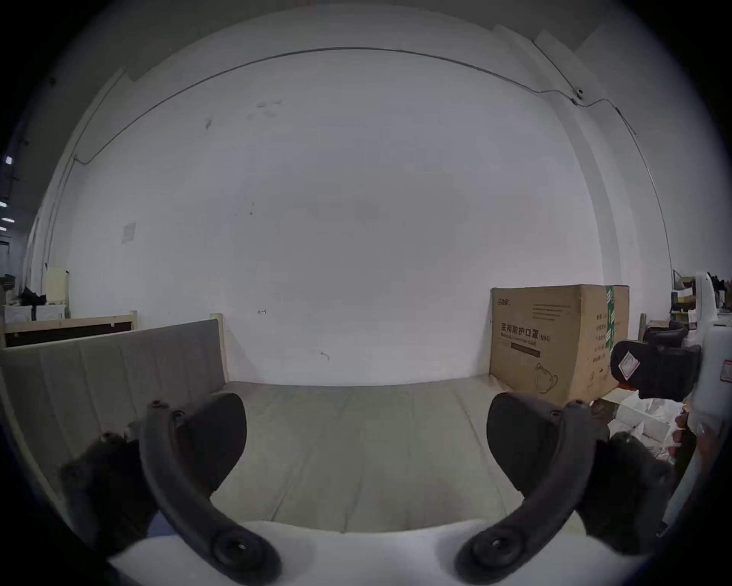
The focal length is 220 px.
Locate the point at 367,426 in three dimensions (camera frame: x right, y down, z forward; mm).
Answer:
(3, 463, 666)

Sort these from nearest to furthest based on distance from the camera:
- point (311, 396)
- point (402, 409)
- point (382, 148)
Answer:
point (402, 409), point (311, 396), point (382, 148)

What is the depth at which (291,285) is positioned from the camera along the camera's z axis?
1048 millimetres

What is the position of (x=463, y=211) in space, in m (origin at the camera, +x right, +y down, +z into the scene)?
(0.544, -0.463, 1.085)

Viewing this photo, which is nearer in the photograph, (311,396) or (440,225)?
(311,396)

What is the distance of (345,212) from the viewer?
106.2 cm

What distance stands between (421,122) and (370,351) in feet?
4.693

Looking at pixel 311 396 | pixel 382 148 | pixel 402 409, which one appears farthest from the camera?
pixel 382 148

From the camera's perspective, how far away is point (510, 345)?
2.988 feet

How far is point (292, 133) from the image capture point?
104.5 centimetres

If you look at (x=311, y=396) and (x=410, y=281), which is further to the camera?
(x=410, y=281)

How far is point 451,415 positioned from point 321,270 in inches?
34.27

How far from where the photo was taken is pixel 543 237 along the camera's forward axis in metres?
1.104

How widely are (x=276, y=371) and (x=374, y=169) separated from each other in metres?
1.212

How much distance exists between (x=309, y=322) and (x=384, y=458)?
723 mm

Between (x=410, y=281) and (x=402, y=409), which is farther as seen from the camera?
(x=410, y=281)

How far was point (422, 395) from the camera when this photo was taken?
0.903 metres

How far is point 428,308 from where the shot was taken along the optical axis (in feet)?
3.542

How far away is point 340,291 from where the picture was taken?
106.0 cm

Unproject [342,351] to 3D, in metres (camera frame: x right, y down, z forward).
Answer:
(-0.120, 0.288, 1.057)

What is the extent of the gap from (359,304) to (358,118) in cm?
114.4

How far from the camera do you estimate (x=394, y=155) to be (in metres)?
1.073

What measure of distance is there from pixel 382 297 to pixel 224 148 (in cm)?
141.2
